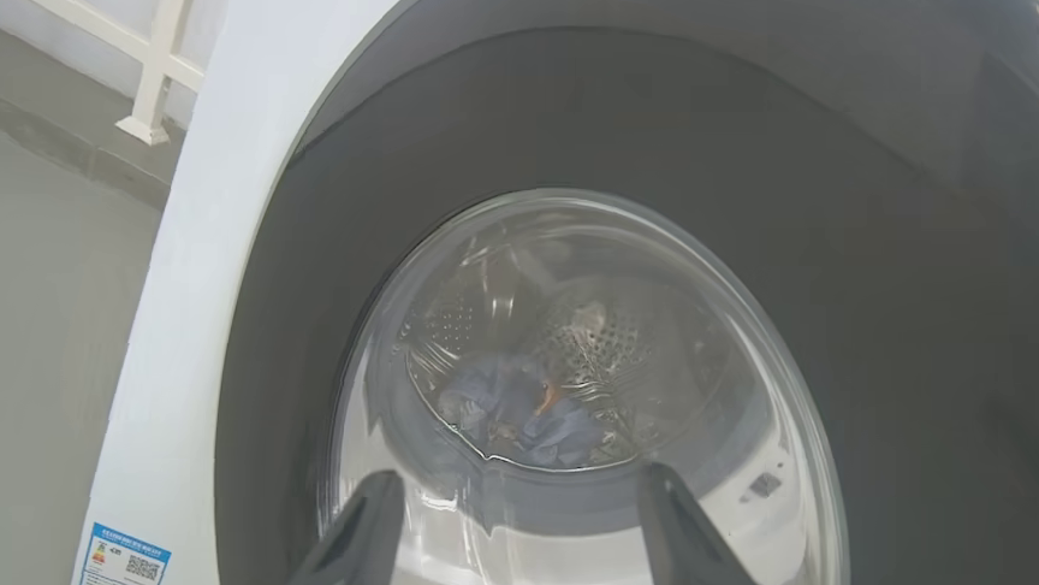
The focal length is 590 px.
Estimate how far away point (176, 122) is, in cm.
98.8
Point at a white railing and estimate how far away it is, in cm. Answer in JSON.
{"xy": [154, 49], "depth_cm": 87.6}
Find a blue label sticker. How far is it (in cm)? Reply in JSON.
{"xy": [128, 561], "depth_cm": 49.6}
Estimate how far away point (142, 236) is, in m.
0.94
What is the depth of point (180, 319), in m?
0.38
